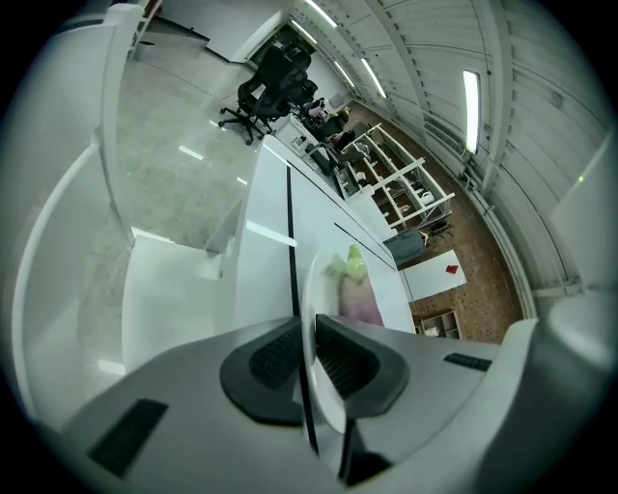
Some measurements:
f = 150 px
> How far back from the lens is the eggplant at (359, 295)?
0.12m
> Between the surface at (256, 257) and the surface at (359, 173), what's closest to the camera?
The surface at (256, 257)
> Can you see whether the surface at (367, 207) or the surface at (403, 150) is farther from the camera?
The surface at (403, 150)
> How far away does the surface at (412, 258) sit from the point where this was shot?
2.21m
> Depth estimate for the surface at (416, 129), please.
2.83m
